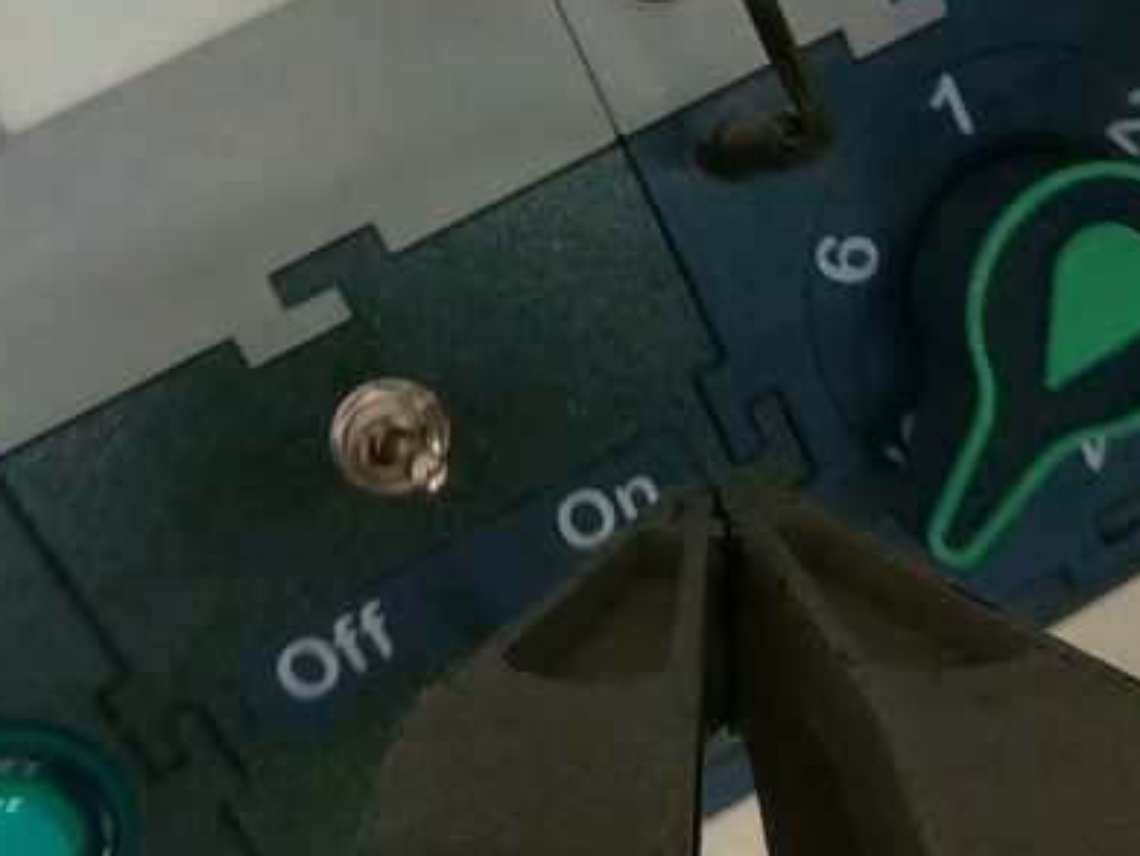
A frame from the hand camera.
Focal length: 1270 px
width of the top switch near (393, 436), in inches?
Approx. 0.7 inches.
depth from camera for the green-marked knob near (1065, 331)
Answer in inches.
Approx. 7.2 inches.
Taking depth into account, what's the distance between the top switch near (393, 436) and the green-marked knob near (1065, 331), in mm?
Approx. 99 millimeters.
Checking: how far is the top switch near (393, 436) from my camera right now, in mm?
Approx. 186 millimeters.
